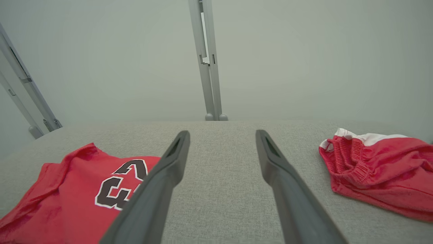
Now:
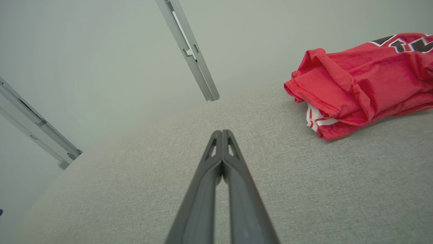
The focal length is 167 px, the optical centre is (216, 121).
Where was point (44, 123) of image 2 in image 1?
[29, 81]
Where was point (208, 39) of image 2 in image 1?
[228, 54]
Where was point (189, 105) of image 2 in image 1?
[187, 113]
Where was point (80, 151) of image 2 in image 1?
[58, 123]
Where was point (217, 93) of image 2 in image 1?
[220, 109]
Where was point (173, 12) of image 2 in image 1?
[202, 13]
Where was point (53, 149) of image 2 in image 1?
[29, 111]
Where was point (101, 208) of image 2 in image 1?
hidden
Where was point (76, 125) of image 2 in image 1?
[62, 94]
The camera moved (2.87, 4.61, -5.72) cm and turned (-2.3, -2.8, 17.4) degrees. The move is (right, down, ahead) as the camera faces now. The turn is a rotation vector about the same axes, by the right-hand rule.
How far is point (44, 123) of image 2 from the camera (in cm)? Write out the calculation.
Same point in image 1: (29, 81)
Lens distortion: too large to triangulate
Depth by eye ≈ 98.7 cm
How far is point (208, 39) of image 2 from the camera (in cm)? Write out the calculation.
Same point in image 1: (228, 54)
Lens distortion: small
Corrected for the turn = (228, 54) rotated by (2.3, 2.8, -17.4) degrees = (214, 44)
Parallax in x = 214 - 208 = 6 px, too small to triangulate
Depth by eye ≈ 67.9 cm
